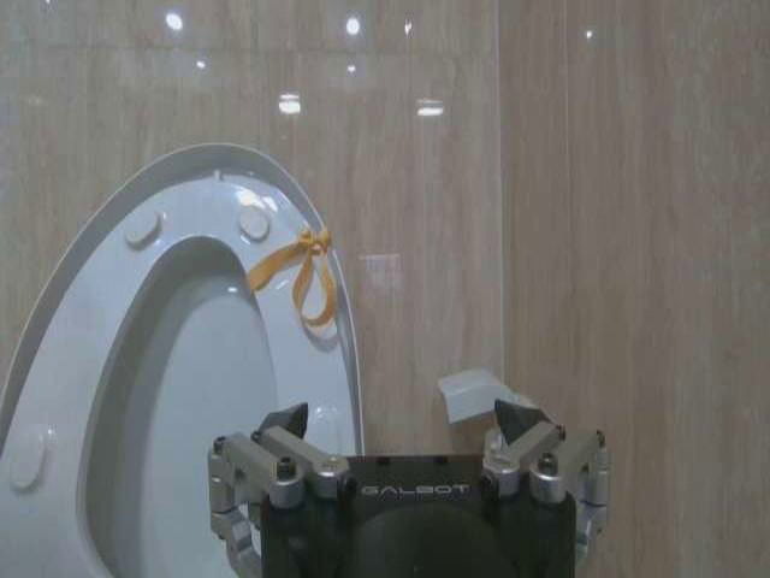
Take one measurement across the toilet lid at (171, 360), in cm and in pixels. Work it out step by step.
True size ≈ 35.6 cm
Edges: (15, 360), (356, 360)
Size in pixels = 356 - 15 = 341 px
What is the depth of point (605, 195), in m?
0.456
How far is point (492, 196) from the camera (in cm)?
78.4
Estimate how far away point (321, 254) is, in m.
0.445
